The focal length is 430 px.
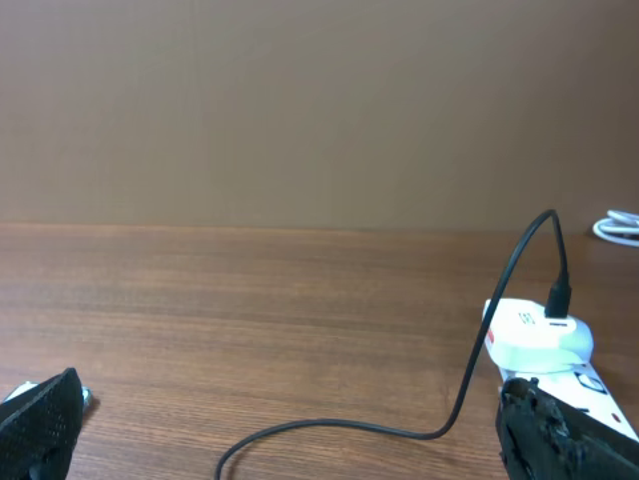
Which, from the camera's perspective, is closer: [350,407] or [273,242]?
[350,407]

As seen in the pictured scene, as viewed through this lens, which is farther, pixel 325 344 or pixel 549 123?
pixel 549 123

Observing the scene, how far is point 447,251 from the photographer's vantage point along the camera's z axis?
0.574 meters

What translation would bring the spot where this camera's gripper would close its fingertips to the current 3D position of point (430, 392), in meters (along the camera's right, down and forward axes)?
(0.095, 0.087, 0.255)

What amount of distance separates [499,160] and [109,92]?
0.545 meters

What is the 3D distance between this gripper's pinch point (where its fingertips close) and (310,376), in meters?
0.282

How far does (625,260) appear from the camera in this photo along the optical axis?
54.6cm

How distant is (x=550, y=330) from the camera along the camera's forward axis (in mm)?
328

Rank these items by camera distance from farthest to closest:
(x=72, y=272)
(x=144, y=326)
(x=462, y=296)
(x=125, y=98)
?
(x=125, y=98) > (x=72, y=272) > (x=462, y=296) > (x=144, y=326)

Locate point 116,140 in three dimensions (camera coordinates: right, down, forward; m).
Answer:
(-0.301, -0.147, 0.619)

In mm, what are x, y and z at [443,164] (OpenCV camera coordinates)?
(168, -102, 597)

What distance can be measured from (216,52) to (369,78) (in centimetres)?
20.2

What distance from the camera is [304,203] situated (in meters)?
0.637

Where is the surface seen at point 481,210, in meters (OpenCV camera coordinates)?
(0.225, -0.042, 0.620)

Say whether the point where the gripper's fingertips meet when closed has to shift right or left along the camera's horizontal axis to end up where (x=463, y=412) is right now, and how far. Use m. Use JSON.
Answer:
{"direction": "right", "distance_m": 0.114}

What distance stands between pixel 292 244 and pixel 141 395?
0.303 m

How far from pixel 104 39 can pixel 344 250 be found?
42.9cm

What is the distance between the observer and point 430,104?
56.5 centimetres

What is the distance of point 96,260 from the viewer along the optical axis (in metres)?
0.563

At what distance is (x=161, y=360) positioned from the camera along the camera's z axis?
38.4 cm

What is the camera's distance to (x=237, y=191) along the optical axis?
0.637 metres

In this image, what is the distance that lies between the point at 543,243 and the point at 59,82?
708mm

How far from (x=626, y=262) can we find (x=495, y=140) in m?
0.213

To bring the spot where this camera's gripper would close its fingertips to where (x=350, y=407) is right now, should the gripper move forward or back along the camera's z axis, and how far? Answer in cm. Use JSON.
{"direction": "forward", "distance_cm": 24.0}

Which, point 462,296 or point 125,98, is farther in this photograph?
point 125,98

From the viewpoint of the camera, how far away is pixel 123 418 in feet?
1.061

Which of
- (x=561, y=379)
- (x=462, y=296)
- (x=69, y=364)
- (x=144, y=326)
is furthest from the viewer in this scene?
(x=462, y=296)
